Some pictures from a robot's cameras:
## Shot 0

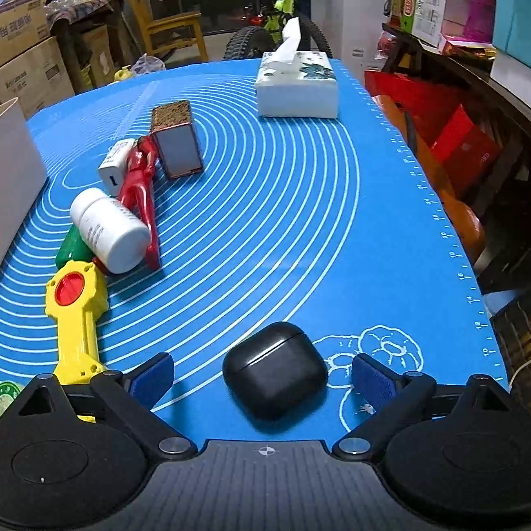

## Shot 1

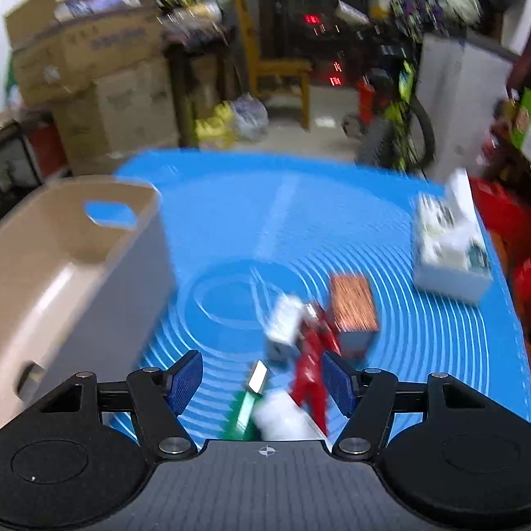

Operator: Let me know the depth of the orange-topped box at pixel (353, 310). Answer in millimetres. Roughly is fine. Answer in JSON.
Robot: {"value_mm": 244}
